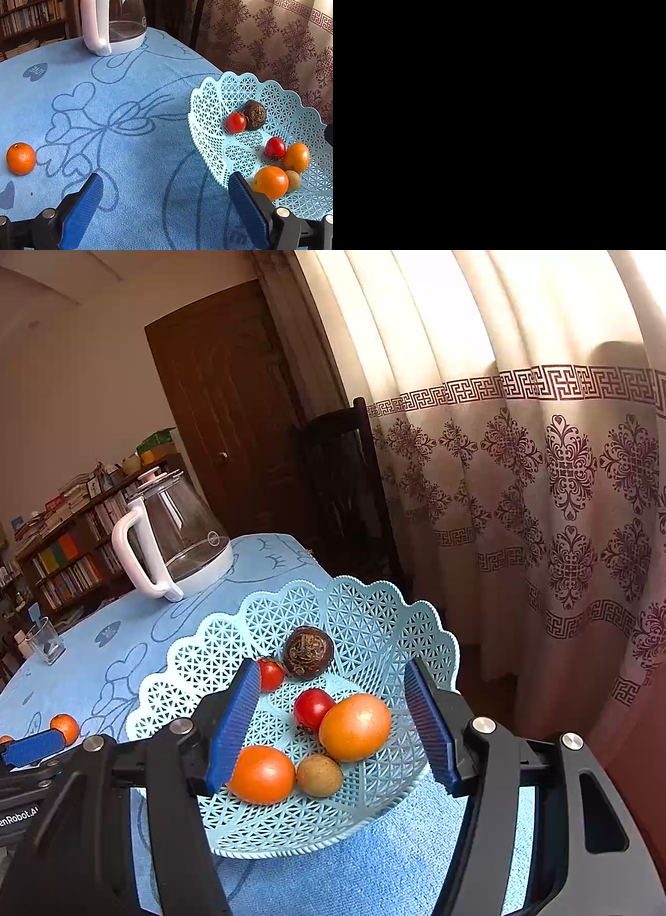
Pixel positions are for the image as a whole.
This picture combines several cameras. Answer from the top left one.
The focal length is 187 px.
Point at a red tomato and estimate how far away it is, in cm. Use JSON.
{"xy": [236, 123], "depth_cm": 22.5}
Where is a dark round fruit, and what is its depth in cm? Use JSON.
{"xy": [256, 111], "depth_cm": 23.2}
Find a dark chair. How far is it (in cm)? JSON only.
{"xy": [177, 3], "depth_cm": 104.0}
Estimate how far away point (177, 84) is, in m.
0.301
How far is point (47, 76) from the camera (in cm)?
30.6
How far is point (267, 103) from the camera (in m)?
0.256
